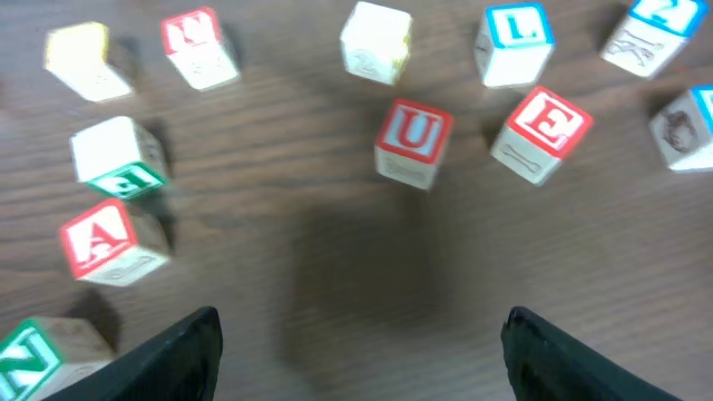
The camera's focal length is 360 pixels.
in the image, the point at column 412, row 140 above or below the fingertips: Above
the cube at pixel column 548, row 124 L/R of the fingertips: Right
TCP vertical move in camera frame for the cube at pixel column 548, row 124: Up
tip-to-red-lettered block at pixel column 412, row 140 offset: 2.6 cm right, 2.2 cm up, 9.5 cm forward
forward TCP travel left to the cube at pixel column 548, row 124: 9.7 cm
